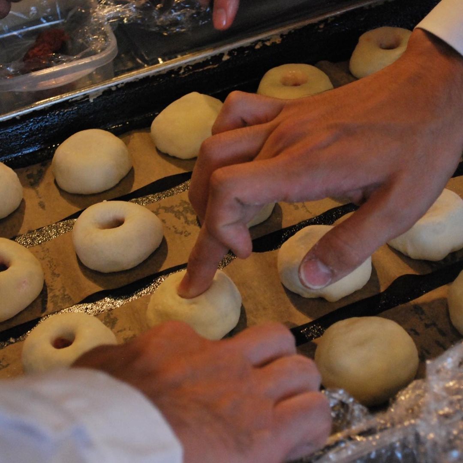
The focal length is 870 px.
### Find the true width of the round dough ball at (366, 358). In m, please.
0.059 m or so.

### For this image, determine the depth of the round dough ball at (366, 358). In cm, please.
50.1 cm from the camera.

